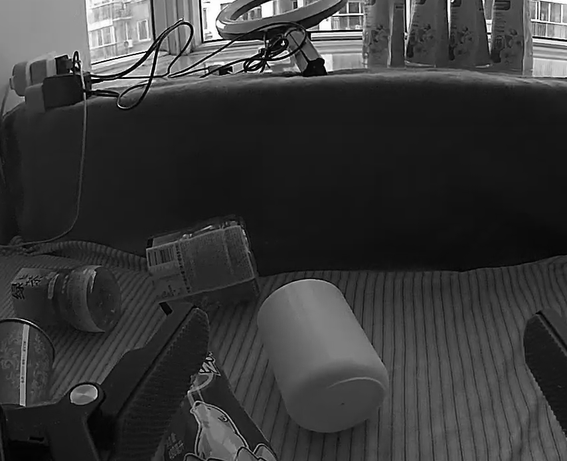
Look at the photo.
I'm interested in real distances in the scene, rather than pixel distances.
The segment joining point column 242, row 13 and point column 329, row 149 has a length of 47.5 cm.
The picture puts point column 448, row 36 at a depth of 49.8 cm.
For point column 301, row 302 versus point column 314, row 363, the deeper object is point column 301, row 302.
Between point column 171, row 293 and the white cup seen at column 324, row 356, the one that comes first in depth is the white cup seen at column 324, row 356.
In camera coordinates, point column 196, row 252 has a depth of 36.1 cm.
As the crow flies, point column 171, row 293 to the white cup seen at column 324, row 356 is 17.2 cm.
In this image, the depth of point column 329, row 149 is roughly 41.5 cm.
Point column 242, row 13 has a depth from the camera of 72.1 cm.
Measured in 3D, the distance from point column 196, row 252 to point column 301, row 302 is 12.0 cm.
